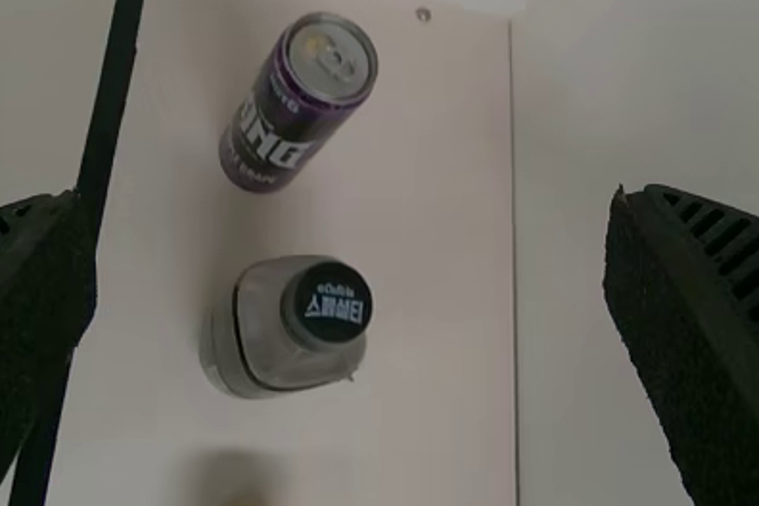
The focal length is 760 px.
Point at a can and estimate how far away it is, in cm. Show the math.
Position in the image: (298, 100)
Endpoints: (255, 80), (337, 129)
Size in pixels = √((337 - 255)² + (129 - 80)²) = 96 px
Physical size ≈ 5.3 cm
Distance = focal length · physical size / size in pixels = 760 · 5.3 / 96 = 42.0 cm
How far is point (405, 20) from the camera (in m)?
0.625
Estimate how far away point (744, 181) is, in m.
0.401
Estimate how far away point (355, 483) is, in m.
0.480
